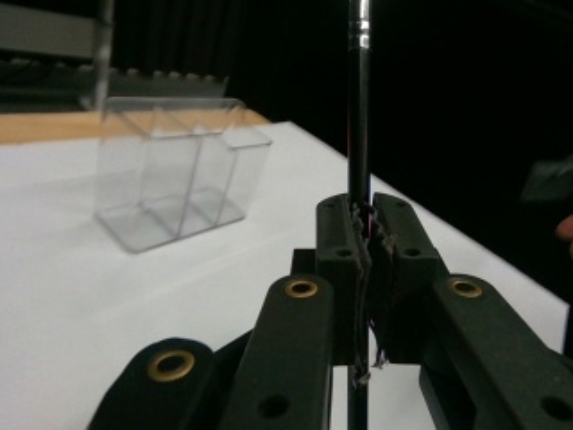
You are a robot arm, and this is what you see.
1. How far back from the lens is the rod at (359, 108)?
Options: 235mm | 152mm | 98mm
98mm
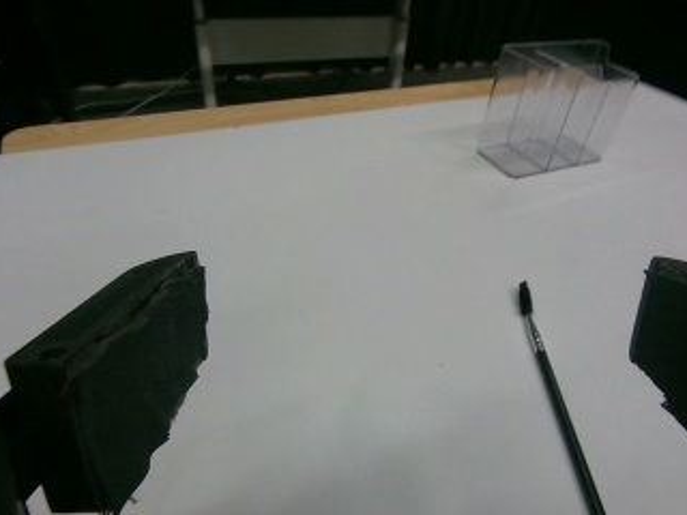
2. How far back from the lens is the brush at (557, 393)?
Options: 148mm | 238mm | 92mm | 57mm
238mm
